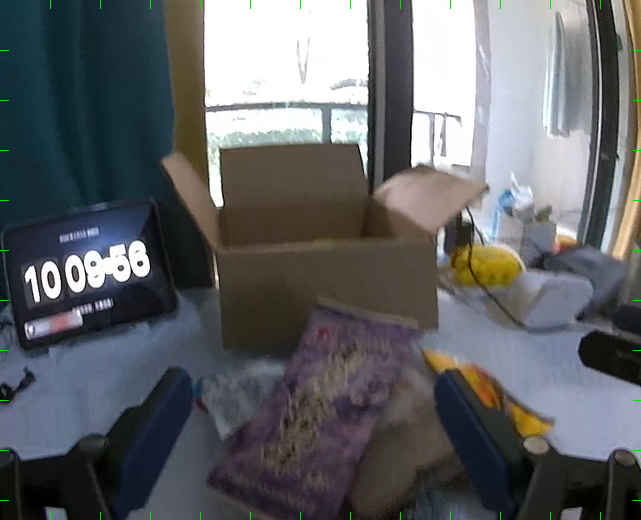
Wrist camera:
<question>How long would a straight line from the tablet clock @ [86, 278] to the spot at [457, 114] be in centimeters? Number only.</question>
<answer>238.5</answer>
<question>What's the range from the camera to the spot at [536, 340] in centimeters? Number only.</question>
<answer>41.7</answer>
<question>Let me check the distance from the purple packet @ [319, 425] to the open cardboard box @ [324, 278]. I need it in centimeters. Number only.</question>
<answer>18.7</answer>
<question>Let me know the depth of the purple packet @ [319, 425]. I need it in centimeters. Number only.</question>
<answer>22.3</answer>
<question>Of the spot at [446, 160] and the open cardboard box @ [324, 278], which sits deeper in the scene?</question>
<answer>spot at [446, 160]</answer>
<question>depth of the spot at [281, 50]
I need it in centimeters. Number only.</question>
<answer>175.9</answer>
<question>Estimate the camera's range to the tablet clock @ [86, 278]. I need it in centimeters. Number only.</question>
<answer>40.0</answer>
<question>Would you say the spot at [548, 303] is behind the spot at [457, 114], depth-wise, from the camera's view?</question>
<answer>No.</answer>
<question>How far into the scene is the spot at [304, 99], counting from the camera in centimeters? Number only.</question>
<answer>192.0</answer>
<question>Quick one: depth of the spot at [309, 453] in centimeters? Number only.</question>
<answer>20.3</answer>
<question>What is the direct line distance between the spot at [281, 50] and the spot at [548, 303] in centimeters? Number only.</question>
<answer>194.1</answer>
